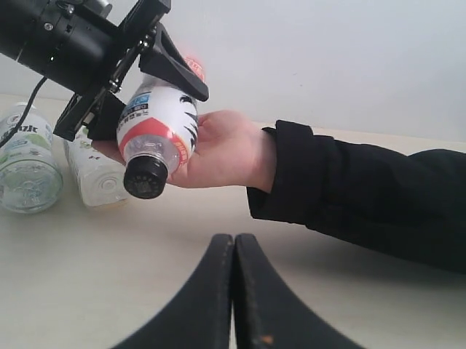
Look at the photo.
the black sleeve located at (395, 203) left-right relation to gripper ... right
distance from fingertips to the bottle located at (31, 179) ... 31.8 cm
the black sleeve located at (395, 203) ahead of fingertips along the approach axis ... 16.7 cm
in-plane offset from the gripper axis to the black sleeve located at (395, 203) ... 13.9 cm right; 6.8 cm down
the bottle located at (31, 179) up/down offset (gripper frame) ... 7.4 cm down
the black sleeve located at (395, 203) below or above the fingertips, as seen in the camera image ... above
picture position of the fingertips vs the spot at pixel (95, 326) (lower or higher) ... higher
